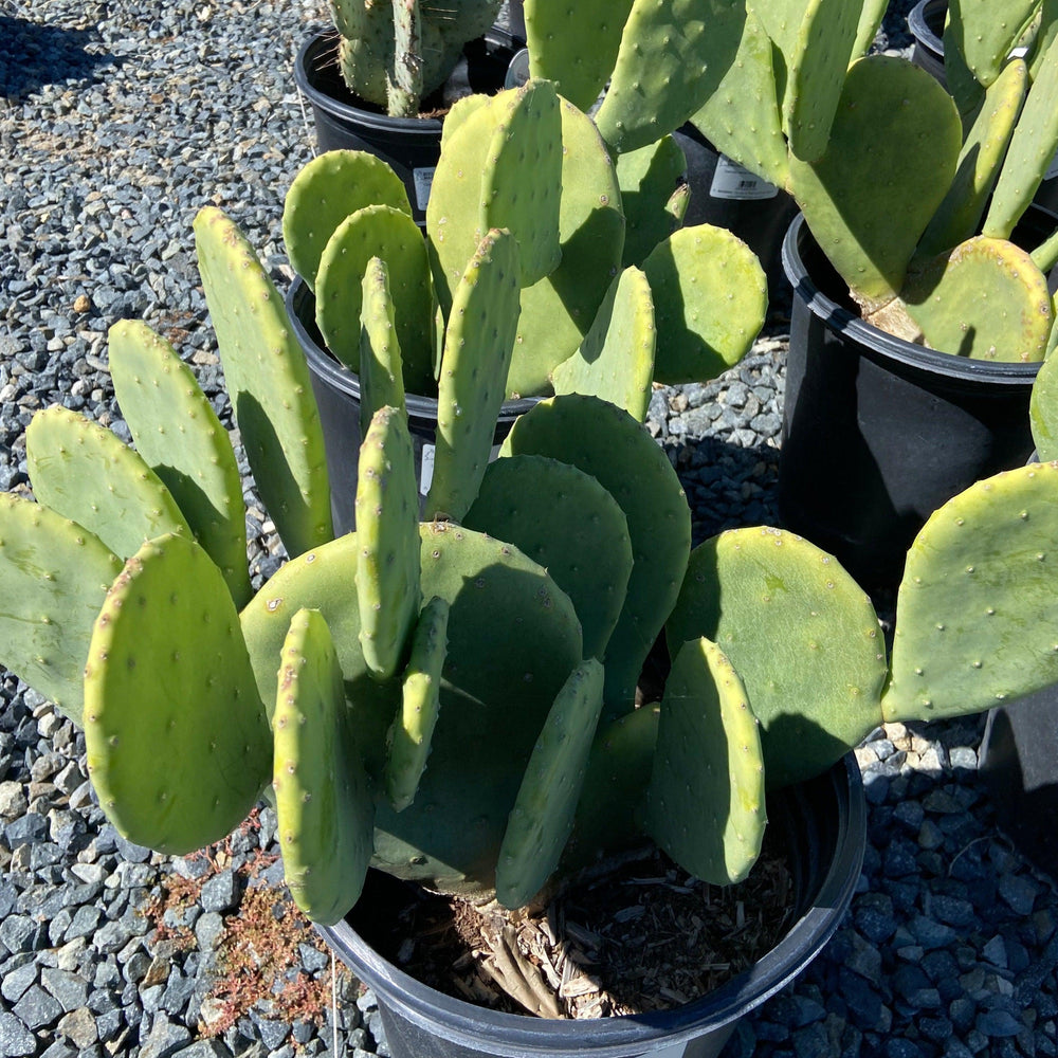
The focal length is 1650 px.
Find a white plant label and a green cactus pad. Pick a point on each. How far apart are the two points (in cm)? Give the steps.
White plant label: at (739, 182), depth: about 190.5 cm
Green cactus pad: at (474, 688), depth: about 103.0 cm
Offset in the image plane: about 57.1 cm
Depth offset = 190.5 - 103.0 = 87.5 cm
Total distance = sqrt(offset in the image plane^2 + depth offset^2) = sqrt(57.1^2 + 87.5^2) = 104.5 cm
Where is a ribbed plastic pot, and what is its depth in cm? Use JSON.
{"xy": [882, 424], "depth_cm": 154.0}
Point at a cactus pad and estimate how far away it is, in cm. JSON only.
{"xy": [265, 384], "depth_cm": 102.2}
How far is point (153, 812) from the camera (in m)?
0.907
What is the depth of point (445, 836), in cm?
106.1
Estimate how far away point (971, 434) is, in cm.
150.5
